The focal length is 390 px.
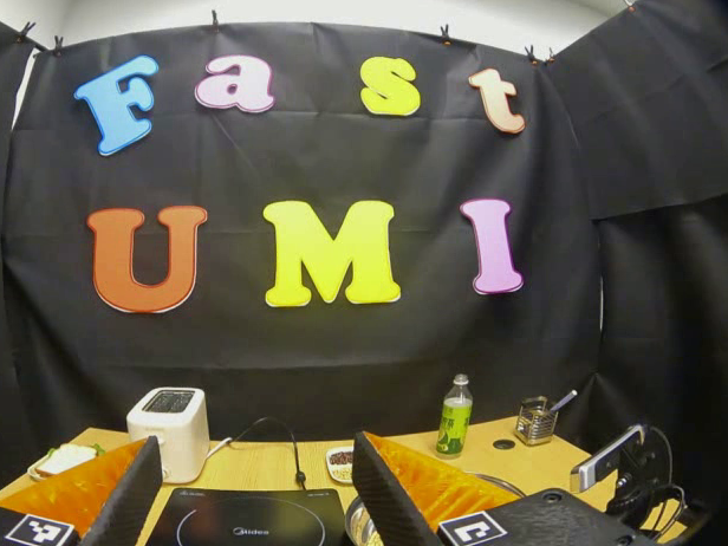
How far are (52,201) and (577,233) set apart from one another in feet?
5.04

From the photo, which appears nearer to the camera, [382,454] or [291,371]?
[382,454]

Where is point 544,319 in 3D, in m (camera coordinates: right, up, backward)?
(0.539, -0.146, -1.016)

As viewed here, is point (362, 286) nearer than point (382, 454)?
No

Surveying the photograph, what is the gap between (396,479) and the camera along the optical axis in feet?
0.35

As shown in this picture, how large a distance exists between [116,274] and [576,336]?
4.227 ft

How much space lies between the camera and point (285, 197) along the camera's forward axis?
3.054 feet

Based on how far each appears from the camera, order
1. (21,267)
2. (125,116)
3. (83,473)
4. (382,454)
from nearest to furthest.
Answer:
(83,473) < (382,454) < (21,267) < (125,116)

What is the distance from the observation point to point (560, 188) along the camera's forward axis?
1.10 metres

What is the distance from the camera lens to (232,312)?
864 mm

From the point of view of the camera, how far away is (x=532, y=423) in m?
0.72

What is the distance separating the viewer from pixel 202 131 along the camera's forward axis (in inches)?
34.42

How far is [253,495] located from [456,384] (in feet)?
1.45

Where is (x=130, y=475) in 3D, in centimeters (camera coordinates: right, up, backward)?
(-7.2, -7.9, -9.1)

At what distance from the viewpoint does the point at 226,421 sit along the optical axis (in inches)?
32.82

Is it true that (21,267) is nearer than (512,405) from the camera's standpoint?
Yes

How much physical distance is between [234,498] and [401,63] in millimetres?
1357

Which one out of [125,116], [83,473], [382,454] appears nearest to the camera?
[83,473]

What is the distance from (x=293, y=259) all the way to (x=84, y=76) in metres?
0.92

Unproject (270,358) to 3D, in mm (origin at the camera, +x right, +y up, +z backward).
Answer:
(-223, -239, -881)

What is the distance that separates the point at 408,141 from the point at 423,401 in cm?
81.5

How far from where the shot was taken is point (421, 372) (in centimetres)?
94.8

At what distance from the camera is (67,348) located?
0.71 m
